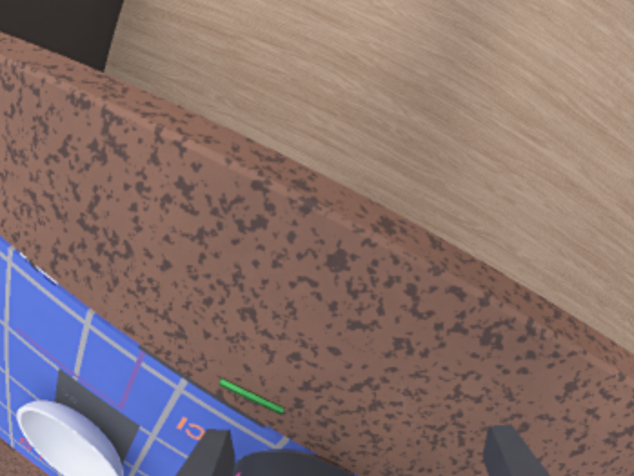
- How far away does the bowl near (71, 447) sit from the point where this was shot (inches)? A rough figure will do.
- 10in or so.
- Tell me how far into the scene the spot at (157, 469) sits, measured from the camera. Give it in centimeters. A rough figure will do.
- That's 23cm.
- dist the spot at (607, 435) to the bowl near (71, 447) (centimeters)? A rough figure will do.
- Best guess: 31cm.
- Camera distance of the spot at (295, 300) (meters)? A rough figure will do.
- Roughly 0.15m.
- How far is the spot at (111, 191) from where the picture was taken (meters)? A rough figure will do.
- The camera is 0.15m from the spot at (111, 191).
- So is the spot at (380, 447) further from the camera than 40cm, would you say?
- no
